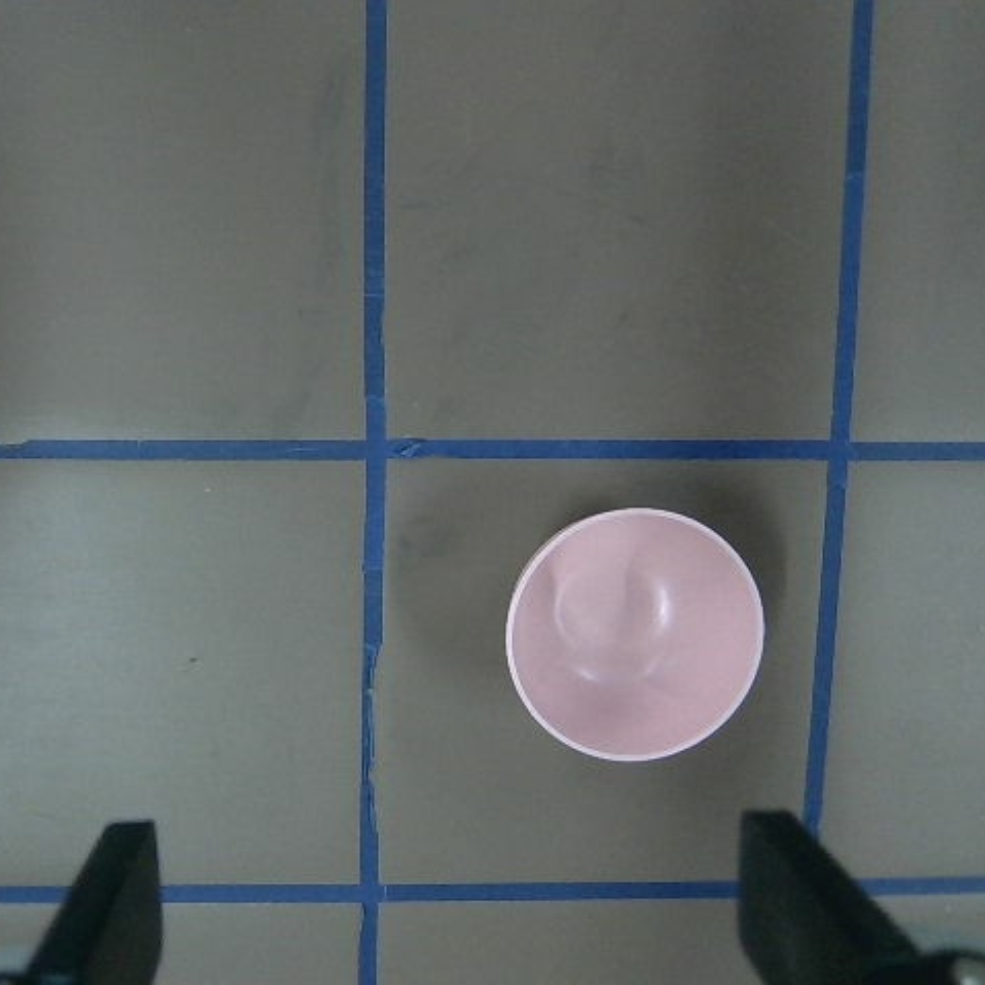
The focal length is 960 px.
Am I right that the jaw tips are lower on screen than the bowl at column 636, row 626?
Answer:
yes
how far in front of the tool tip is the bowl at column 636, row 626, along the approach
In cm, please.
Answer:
33.2 centimeters
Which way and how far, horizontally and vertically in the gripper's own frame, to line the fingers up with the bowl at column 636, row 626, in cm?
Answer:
right 12.2 centimeters and down 4.5 centimeters
